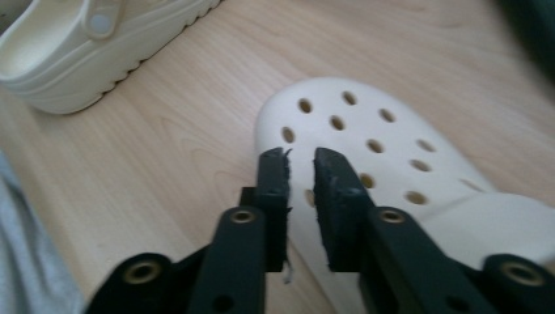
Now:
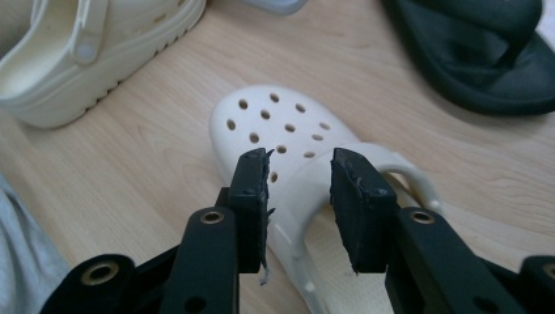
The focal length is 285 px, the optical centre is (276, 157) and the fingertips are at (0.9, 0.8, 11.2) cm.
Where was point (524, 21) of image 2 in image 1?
out of view
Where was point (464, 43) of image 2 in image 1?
out of view
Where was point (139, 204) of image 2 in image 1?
[160, 218]
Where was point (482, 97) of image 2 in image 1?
out of view
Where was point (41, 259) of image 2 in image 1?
[47, 273]
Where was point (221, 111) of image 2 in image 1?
[274, 113]
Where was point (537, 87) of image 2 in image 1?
out of view
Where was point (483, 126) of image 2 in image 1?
out of view
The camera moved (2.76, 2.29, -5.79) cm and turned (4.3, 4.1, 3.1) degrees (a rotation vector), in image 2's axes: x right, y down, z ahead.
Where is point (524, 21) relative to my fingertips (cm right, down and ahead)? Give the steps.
Same point in image 1: out of view, so can't triangulate
Depth by eye ≈ 22.5 cm
Right of the camera = (x − centre x) × depth ÷ focal length = (524 − 276) × 22.5 ÷ 285 = 19.6 cm
Down from the camera = (y − centre y) × depth ÷ focal length = (21 − 157) × 22.5 ÷ 285 = -10.7 cm
Offset = (right, down, depth) − fingertips = (19.6, -10.7, 22.5) − (0.9, 0.8, 11.2) = (18.7, -11.5, 11.3) cm
If I closed now, would that point be between the fingertips? no
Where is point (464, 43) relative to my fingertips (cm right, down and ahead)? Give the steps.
Same point in image 1: out of view, so can't triangulate
Depth by eye ≈ 27.0 cm
Right of the camera ≈ 18.0 cm
Down from the camera ≈ -10.9 cm
Offset = (right, down, depth) − fingertips = (18.0, -10.9, 27.0) − (0.9, 0.8, 11.2) = (17.1, -11.7, 15.8) cm
If I closed now, would that point be between the fingertips? no
